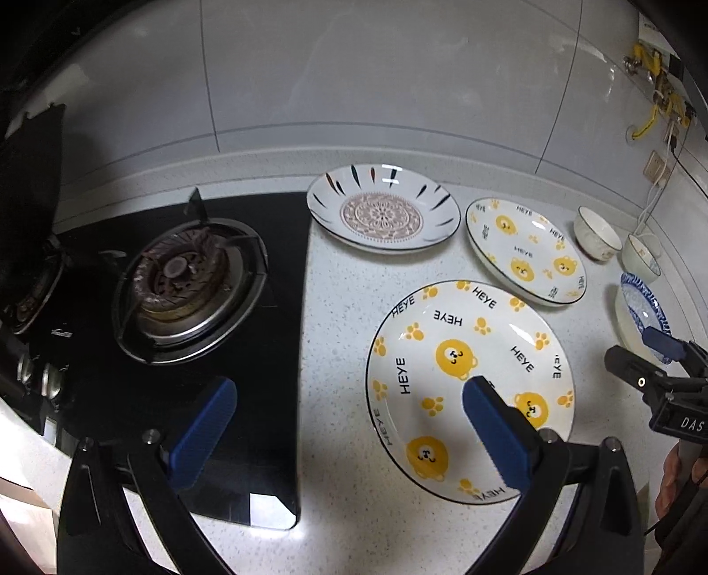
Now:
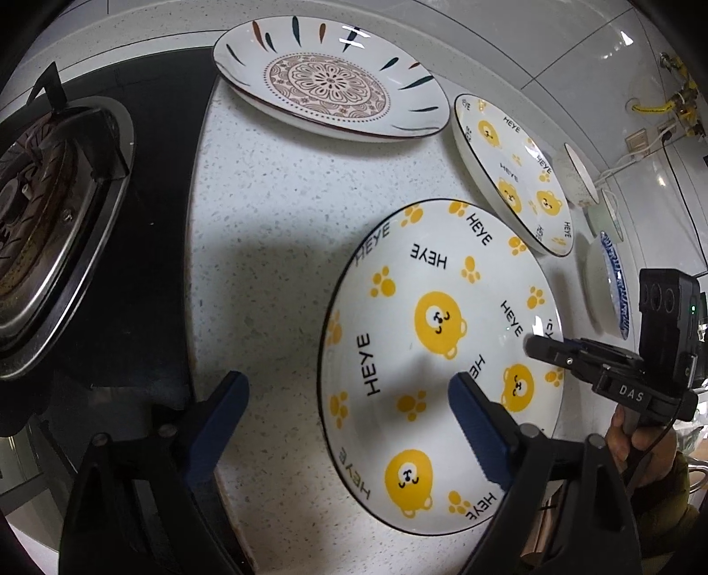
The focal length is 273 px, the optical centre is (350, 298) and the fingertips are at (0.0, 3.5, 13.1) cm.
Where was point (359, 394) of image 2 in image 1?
[395, 390]
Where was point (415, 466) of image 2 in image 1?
[433, 450]
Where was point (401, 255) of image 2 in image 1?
[426, 317]
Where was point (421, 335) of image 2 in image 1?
[440, 363]
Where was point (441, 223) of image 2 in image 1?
[453, 296]
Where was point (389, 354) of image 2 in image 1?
[417, 372]
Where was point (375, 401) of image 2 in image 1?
[406, 398]
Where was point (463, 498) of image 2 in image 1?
[474, 486]
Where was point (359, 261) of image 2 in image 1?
[395, 315]
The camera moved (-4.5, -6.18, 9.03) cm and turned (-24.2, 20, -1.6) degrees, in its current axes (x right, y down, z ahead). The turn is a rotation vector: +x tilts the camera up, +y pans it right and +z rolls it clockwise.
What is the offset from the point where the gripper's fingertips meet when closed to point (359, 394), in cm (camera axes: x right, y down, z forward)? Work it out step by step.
Same point in image 1: (395, 390)
Lens distortion: small
With the camera's turn undone = (395, 390) rotated by (24.2, -20, 1.6) degrees = (297, 270)
Shift in y = 270 - 394 = -124 px
Pixels from centre = 270 - 298 = -28 px
Depth = (focal length × move down - pixels from centre × move ahead) / shift = (273 × (-6.18) - (-28) × 9.03) / (-124) = (-1687.14 - (-252.84)) / (-124) = -1434.3 / (-124) = 11.6 cm
Right of the camera = (x - centre x) × depth / focal length = (359 - 350) × 11.6 / 273 = 0.4 cm
Down from the camera = (y - centre y) × depth / focal length = (394 - 298) × 11.6 / 273 = 4.1 cm
Offset = (right, down, depth) - fingertips = (0.4, 4.1, 11.6) - (0.0, 3.5, 13.1) = (0.4, 0.6, -1.5) cm
Would closing now pinch that exact spot? yes
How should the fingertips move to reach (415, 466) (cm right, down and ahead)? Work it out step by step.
Same point in image 1: (433, 450)
Lens distortion: noticeable, but triangulation still works here
With the camera's turn undone = (433, 450) rotated by (24.2, -20, 1.6) degrees = (328, 318)
Shift in y = 318 - 466 = -148 px
Pixels from centre = 318 - 298 = 20 px
Depth = (focal length × move down - pixels from centre × move ahead) / shift = (273 × (-6.18) - 20 × 9.03) / (-148) = (-1687.14 - 180.6) / (-148) = -1867.74 / (-148) = 12.6 cm
Right of the camera ≈ 3.6 cm
Down from the camera ≈ 9.2 cm
Offset = (right, down, depth) - fingertips = (3.6, 9.2, 12.6) - (0.0, 3.5, 13.1) = (3.6, 5.7, -0.5) cm
Would closing now pinch that exact spot? no
